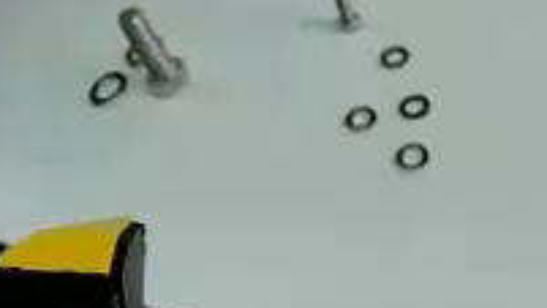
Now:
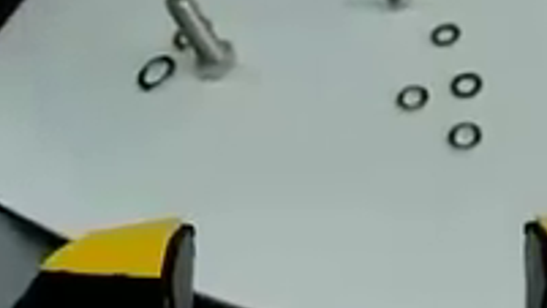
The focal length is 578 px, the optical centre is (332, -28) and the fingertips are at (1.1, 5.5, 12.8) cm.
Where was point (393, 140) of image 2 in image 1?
[340, 161]
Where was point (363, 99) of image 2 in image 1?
[312, 119]
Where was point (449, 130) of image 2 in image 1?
[396, 151]
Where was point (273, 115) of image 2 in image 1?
[225, 133]
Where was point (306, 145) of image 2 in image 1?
[256, 164]
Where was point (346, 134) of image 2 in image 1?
[294, 154]
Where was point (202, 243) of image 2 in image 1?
[154, 258]
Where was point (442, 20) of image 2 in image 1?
[391, 42]
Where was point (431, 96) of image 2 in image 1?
[379, 117]
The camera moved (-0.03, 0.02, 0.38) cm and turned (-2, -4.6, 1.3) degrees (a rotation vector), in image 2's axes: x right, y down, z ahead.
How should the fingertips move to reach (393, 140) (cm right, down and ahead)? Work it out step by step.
Match in image 1: (340, 161)
Lens distortion: small
With the camera's turn undone = (340, 161) rotated by (2, 4.6, -1.3) degrees = (390, 139)
Disparity in x = 390 - 393 = -3 px, too small to triangulate
Estimated depth ≈ 31.9 cm
Right of the camera ≈ 3.4 cm
Down from the camera ≈ 9.6 cm
Offset = (right, down, depth) - fingertips = (3.4, 9.6, 31.9) - (1.1, 5.5, 12.8) = (2.3, 4.1, 19.1) cm
Would the fingertips close on that exact spot? no
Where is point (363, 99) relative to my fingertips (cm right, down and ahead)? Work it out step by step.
Match in image 1: (312, 119)
Lens distortion: small
With the camera's turn undone = (312, 119) rotated by (2, 4.6, -1.3) degrees = (361, 98)
Disparity in x = 361 - 363 = -2 px, too small to triangulate
Estimated depth ≈ 35.0 cm
Right of the camera ≈ 1.9 cm
Down from the camera ≈ 7.9 cm
Offset = (right, down, depth) - fingertips = (1.9, 7.9, 35.0) - (1.1, 5.5, 12.8) = (0.8, 2.4, 22.2) cm
Would the fingertips close on that exact spot? no
